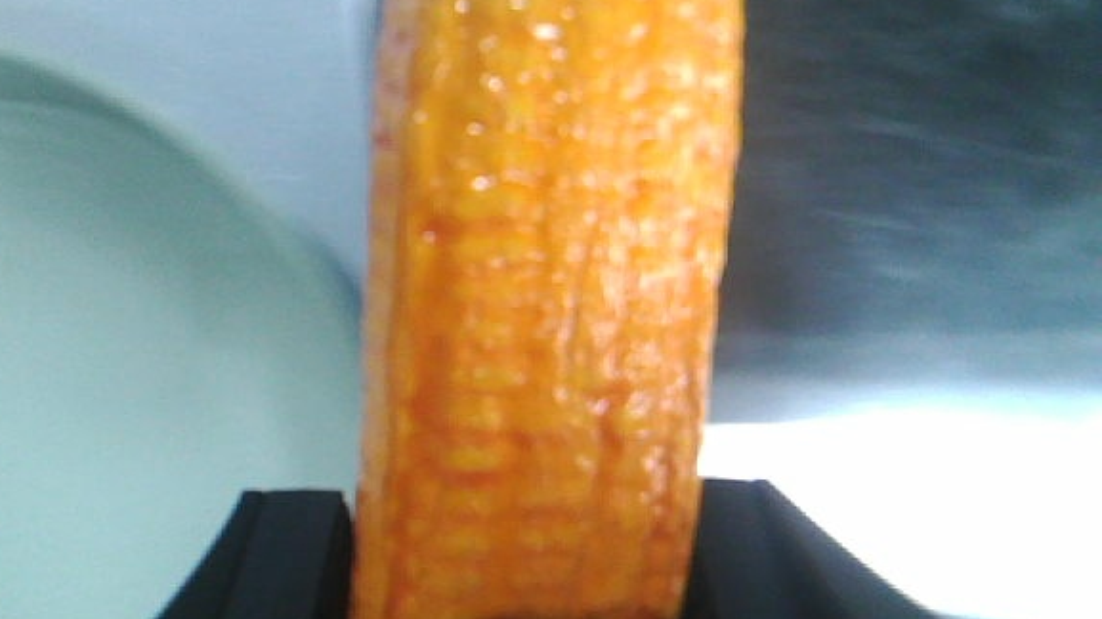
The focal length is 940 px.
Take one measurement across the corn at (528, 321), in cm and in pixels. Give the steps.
True size ≈ 3.3 cm
Edges: (367, 314), (713, 330)
Size in the image = √((713 − 367)² + (330 − 314)²) = 346 px
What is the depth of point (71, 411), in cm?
21.6
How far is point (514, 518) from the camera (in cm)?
8.4
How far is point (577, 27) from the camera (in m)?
0.081
